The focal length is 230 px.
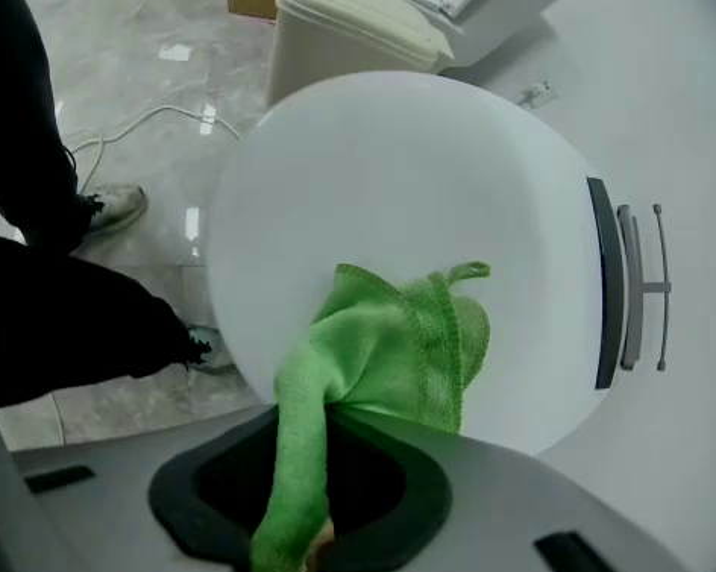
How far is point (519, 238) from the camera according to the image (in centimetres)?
17.5

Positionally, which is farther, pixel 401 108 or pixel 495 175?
pixel 495 175

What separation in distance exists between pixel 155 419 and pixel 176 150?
2.223ft

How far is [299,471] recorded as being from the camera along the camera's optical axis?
0.077 meters

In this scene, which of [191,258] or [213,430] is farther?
[191,258]

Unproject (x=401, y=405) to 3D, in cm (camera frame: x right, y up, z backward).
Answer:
(2.4, -6.0, -11.0)

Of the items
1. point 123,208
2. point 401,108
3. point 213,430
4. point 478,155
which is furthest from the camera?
point 123,208

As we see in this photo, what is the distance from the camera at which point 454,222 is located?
0.161 meters

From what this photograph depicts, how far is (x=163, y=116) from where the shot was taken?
39.3 cm

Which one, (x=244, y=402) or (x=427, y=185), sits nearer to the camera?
(x=427, y=185)

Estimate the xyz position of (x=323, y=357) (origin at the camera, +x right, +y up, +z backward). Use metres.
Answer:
(-0.015, -0.032, -0.098)

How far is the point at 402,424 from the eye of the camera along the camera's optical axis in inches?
3.24

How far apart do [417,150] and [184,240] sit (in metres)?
0.514

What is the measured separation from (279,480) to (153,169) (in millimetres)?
670

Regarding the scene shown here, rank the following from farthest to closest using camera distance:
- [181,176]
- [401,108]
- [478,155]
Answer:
[181,176], [478,155], [401,108]

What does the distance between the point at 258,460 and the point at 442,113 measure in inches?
9.89

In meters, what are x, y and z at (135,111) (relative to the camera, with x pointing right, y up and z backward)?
(-0.570, 0.500, -0.352)

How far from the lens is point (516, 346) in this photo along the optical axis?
16.6 centimetres

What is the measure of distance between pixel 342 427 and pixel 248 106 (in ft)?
2.522

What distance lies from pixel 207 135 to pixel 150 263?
1.192 ft

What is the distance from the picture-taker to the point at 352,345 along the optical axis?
0.105m

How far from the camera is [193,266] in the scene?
0.434 metres

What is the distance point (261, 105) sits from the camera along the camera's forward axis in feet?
1.733
